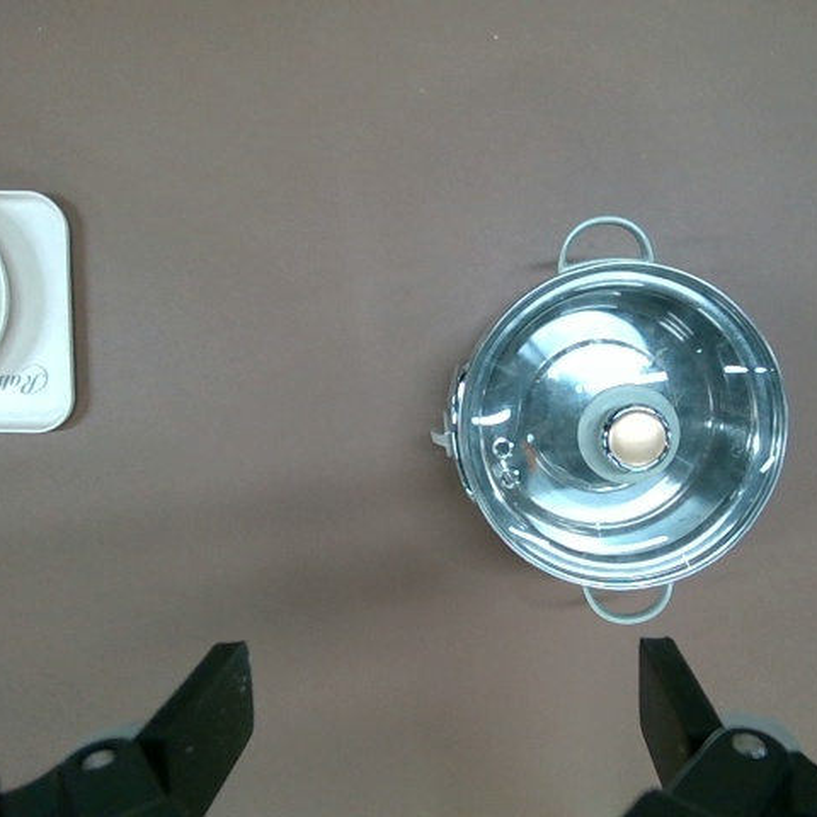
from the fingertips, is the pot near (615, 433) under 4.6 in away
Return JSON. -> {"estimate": false}
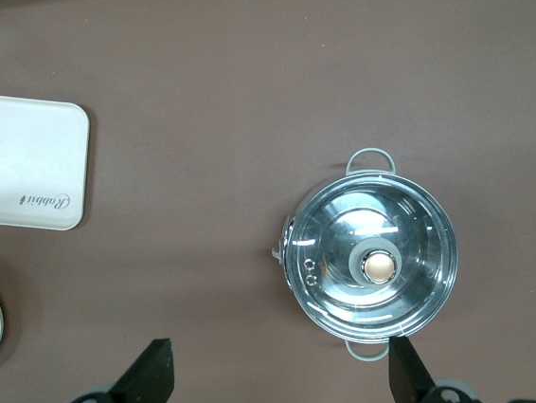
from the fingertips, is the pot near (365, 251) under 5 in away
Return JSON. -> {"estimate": false}
